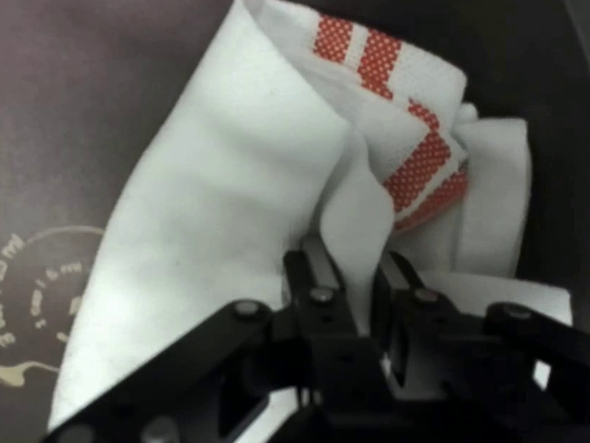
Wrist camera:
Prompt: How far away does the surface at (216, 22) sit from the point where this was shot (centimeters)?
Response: 15.4

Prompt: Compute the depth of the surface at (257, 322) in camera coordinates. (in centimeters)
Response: 11.5

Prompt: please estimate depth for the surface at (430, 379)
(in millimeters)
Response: 114

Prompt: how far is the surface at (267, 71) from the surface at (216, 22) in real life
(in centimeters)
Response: 2.1

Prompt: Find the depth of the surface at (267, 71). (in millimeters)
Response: 155

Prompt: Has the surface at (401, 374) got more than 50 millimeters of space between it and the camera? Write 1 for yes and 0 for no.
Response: 1

